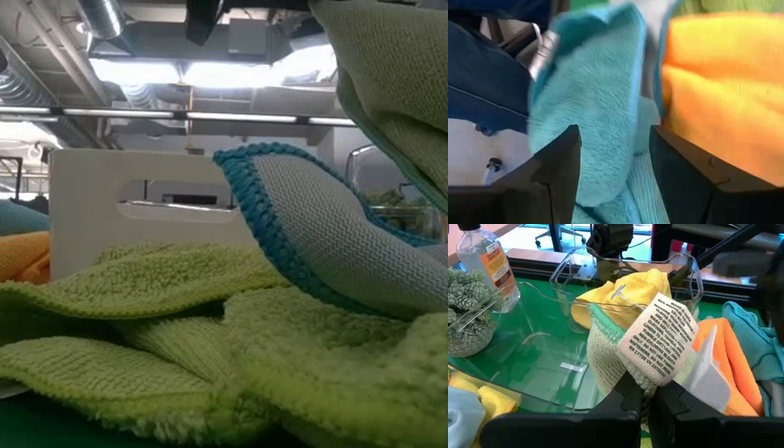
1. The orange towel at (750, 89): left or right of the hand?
right
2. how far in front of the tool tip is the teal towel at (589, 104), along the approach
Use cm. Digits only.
4.6
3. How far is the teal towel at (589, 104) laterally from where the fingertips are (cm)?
left: 1.5
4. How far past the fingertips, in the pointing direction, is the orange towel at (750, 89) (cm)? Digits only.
3.9
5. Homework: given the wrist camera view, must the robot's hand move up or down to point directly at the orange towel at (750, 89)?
up
